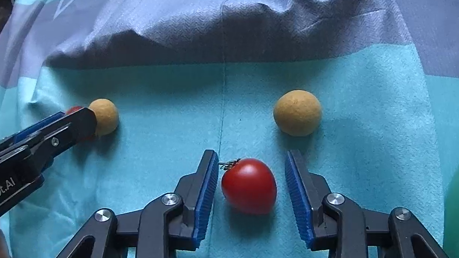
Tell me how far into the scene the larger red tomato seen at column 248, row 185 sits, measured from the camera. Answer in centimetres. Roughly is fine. Around 10 cm
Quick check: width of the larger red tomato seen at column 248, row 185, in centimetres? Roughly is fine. Around 3 cm
